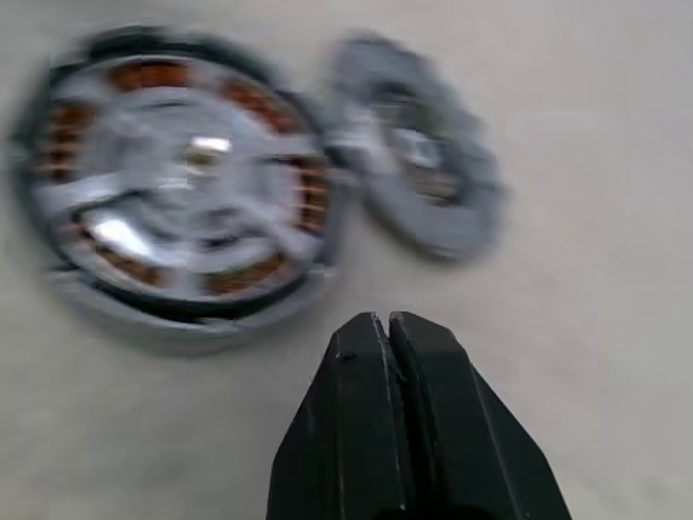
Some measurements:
Query: Is the spoked rotor at pixel column 175, row 206 more in the foreground than the point at column 322, row 202?
Result: Yes
Query: Determine whether the point at column 176, row 222 is positioned at a distance of less than 30 centimeters from the camera.
Result: Yes
Query: Work out which of the point at column 129, row 120 and the point at column 436, row 89 is closer to the camera. Use a full sentence.
Result: When the point at column 129, row 120 and the point at column 436, row 89 are compared by distance to the camera, the closer is the point at column 129, row 120.
Query: Checking: how far is the point at column 370, row 73 from my camera right now in centimetres? Use a full sentence.
Result: The point at column 370, row 73 sits 22.0 centimeters from the camera.
Query: What's the extra depth of the point at column 322, row 213 beyond the point at column 472, row 455 in centimetres? Use a full sentence.
Result: Depth-wise, the point at column 322, row 213 exceeds the point at column 472, row 455 by 10.6 centimeters.
